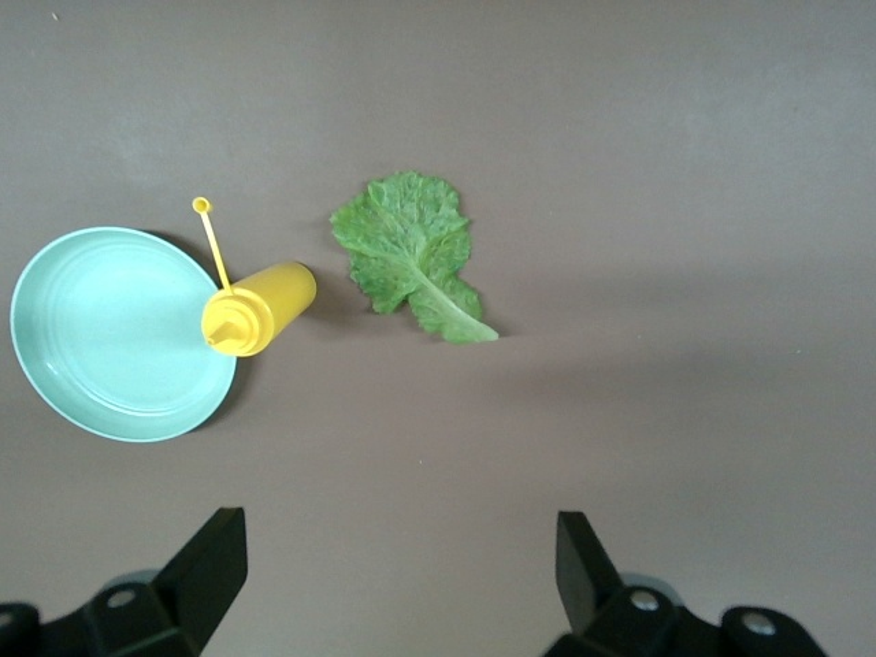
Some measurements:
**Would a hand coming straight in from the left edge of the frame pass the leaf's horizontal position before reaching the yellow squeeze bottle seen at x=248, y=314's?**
no

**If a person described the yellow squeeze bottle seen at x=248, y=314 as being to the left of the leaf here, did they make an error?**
no

